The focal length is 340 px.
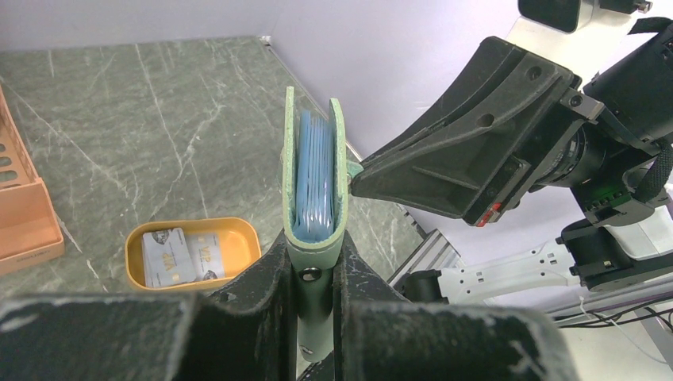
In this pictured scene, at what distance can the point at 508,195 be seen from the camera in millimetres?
206

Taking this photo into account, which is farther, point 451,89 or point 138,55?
point 138,55

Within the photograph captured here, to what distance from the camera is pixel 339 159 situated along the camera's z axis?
109 mm

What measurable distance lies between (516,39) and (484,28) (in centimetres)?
54.4

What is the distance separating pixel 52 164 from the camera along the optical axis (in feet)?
1.661

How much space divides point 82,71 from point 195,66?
0.216m

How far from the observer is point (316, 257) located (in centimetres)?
9.7

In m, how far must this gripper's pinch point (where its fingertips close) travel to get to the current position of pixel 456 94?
0.116

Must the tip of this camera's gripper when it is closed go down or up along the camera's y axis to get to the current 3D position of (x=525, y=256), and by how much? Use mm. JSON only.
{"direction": "down", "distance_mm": 80}

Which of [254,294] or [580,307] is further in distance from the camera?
[580,307]

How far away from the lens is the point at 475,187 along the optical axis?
204 millimetres

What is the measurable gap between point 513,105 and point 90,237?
0.548 metres

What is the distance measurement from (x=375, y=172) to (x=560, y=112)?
103 mm

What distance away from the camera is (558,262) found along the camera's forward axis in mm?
484

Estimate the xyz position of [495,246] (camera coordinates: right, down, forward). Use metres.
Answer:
(0.380, 0.128, 0.810)

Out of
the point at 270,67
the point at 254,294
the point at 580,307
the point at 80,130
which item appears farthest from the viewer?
the point at 270,67

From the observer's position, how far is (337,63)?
88.1 cm

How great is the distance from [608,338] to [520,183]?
979mm

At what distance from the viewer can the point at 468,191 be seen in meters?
0.209

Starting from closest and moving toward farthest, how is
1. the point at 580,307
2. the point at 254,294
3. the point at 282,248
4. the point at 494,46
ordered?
the point at 254,294 → the point at 282,248 → the point at 494,46 → the point at 580,307

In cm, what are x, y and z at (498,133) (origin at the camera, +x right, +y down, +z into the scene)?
(9.1, -3.3, 19.0)

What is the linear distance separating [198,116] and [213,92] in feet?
0.269

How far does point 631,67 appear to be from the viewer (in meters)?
0.204

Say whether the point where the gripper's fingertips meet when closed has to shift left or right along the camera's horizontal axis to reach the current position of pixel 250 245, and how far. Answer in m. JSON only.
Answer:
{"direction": "left", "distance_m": 0.140}

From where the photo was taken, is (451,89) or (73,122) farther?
(73,122)

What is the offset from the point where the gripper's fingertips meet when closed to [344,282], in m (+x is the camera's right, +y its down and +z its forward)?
(0.008, 0.005, -0.063)

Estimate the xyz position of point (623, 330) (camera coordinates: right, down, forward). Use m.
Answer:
(0.577, 0.276, 0.679)
